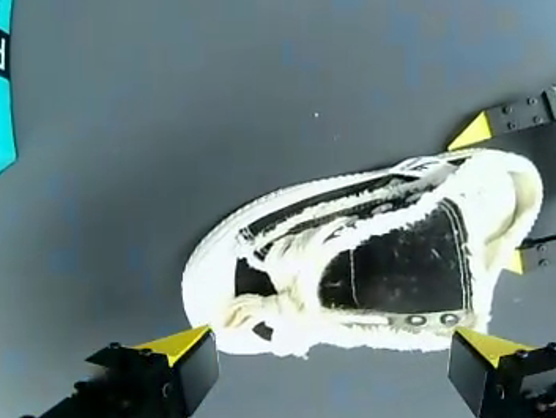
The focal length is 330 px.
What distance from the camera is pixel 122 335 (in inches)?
9.96

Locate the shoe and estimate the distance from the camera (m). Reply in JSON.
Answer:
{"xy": [364, 259], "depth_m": 0.160}

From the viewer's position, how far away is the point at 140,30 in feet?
0.77

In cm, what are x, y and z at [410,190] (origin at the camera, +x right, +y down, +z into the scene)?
(6.6, -1.0, 15.7)

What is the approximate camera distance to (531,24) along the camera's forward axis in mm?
215

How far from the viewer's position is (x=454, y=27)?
221 millimetres

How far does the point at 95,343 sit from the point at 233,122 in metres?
0.23

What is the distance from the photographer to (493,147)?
228mm

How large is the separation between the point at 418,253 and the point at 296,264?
6.0 cm

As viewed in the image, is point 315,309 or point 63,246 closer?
point 315,309

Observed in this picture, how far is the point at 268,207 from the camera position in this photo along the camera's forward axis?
0.21 meters

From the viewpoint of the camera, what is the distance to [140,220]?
0.24 meters

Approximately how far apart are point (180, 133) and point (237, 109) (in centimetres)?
4.6

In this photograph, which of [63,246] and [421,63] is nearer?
[421,63]

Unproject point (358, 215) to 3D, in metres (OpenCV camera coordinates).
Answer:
(0.039, 0.003, 0.158)

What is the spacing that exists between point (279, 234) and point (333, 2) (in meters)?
0.19

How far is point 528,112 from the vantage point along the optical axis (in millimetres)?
179
